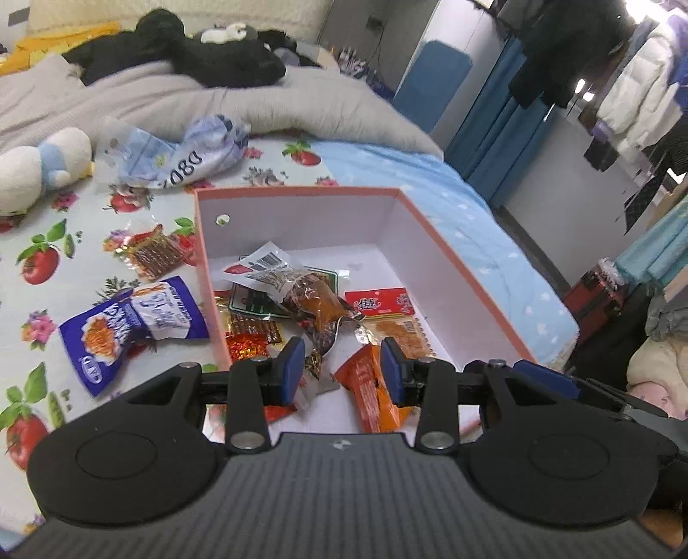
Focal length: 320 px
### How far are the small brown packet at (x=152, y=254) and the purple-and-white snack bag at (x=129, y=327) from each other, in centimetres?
13.8 centimetres

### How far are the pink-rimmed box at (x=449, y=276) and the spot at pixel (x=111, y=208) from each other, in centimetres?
52.8 centimetres

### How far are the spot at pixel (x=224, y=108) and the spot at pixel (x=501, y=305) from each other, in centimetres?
70.0 centimetres

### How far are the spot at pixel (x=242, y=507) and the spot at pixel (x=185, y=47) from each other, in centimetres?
95.8 centimetres

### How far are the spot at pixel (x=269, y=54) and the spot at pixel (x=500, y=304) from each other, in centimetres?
90.9 centimetres

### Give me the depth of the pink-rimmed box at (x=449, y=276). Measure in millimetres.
419 millimetres

